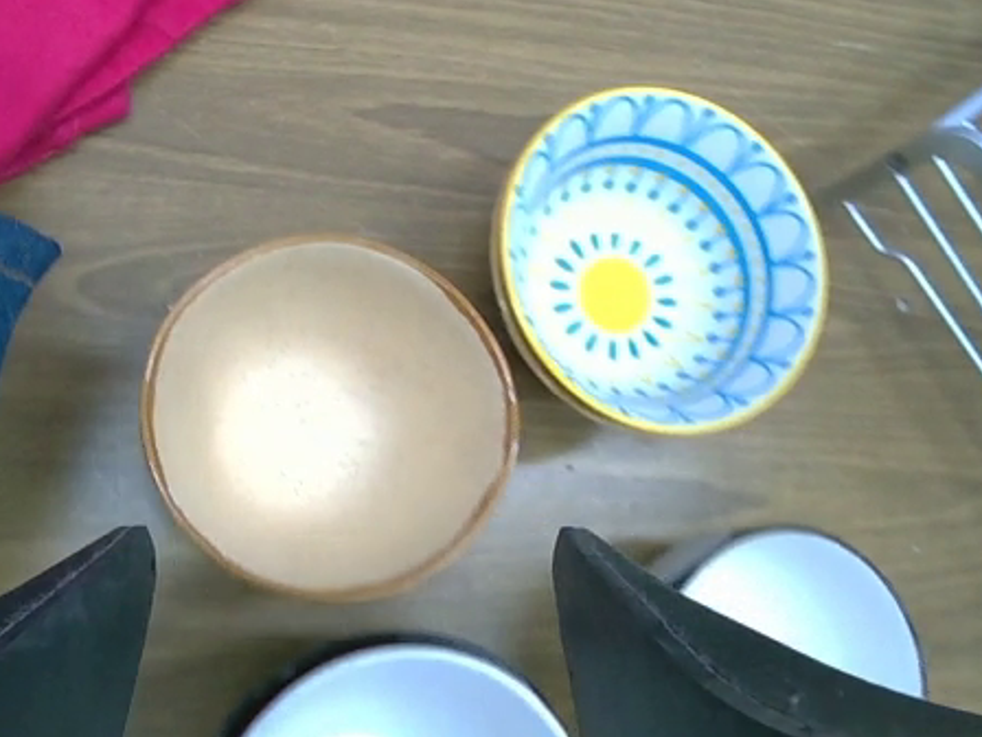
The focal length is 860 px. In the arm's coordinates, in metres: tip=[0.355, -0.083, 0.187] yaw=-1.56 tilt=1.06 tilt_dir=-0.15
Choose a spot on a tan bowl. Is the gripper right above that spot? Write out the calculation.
Tan bowl: at (329, 415)
Spot straight below the gripper: (270, 562)
Offset right in the picture ≈ 0.027 m
Offset up in the picture ≈ 0.054 m
Picture right, in the arm's axes = (cos(yaw), sin(yaw)) = (cos(-1.56), sin(-1.56)) = (0.011, -1.000)
Picture up, in the arm's axes = (-sin(yaw), cos(yaw)) = (1.000, 0.011)
Move = offset right × picture right + offset up × picture up = 0.027 × (0.011, -1.000) + 0.054 × (1.000, 0.011) = (0.054, -0.026) m
New position = tip + move = (0.355, -0.083) + (0.054, -0.026) = (0.409, -0.109) m
Distance to move = √(0.054² + (-0.026)²) = 0.060 m
Lined up (within 0.02 m)? 0.060 ≥ 0.02, so no
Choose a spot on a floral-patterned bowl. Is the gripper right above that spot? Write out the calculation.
Floral-patterned bowl: at (658, 262)
Spot straight below the gripper: (270, 562)
Offset right in the picture ≈ 0.154 m
Offset up in the picture ≈ 0.117 m
Picture right, in the arm's axes = (cos(yaw), sin(yaw)) = (cos(-1.56), sin(-1.56)) = (0.011, -1.000)
Picture up, in the arm's axes = (-sin(yaw), cos(yaw)) = (1.000, 0.011)
Move = offset right × picture right + offset up × picture up = 0.154 × (0.011, -1.000) + 0.117 × (1.000, 0.011) = (0.119, -0.153) m
New position = tip + move = (0.355, -0.083) + (0.119, -0.153) = (0.474, -0.236) m
Distance to move = √(0.119² + (-0.153)²) = 0.194 m
Lined up (within 0.02 m)? 0.194 ≥ 0.02, so no
